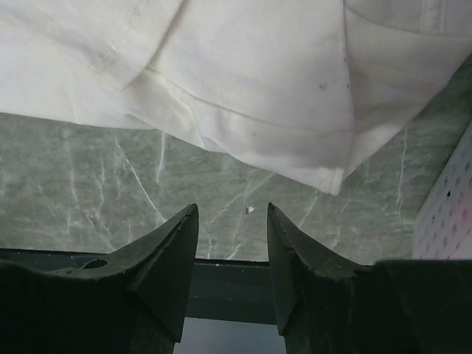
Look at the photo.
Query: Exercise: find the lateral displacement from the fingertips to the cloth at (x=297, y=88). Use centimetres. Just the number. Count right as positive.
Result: 3.7
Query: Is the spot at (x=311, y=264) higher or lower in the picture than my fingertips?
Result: lower
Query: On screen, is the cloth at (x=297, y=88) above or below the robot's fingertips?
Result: above
